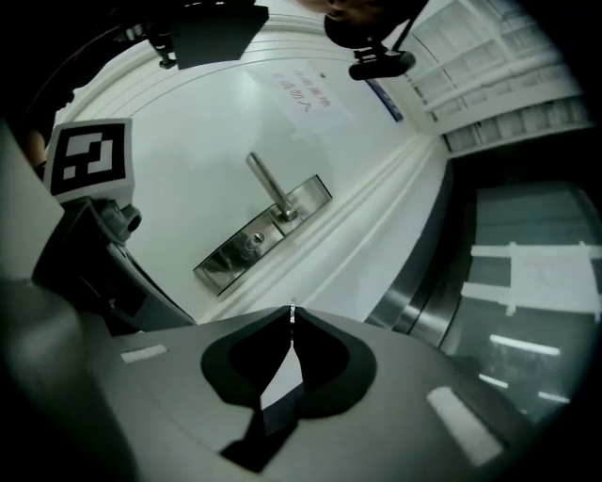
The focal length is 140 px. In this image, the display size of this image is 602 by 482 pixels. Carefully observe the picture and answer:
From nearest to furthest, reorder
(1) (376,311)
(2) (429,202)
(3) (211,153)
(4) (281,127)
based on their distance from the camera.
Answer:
(3) (211,153)
(4) (281,127)
(1) (376,311)
(2) (429,202)

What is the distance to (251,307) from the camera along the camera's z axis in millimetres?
234

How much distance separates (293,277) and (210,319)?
7.66 inches

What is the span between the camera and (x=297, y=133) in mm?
303

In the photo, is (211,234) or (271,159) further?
(271,159)

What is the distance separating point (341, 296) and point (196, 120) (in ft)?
1.707

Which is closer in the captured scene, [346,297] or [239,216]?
[239,216]

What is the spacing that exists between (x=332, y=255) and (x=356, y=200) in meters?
0.148

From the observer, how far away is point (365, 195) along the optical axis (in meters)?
0.335

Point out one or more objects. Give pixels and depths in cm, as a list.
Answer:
- lock plate (264, 236): 26.8 cm

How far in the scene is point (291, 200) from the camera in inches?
11.61

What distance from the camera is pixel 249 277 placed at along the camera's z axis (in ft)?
0.852

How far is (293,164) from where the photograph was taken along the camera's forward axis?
0.986 ft

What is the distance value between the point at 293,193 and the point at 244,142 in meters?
0.155

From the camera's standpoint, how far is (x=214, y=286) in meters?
0.239

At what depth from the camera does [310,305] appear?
0.263 meters

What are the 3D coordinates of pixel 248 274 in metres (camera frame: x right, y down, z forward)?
(-0.099, 0.071, 0.259)

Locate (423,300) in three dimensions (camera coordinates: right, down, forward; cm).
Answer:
(41.1, 21.1, 36.3)
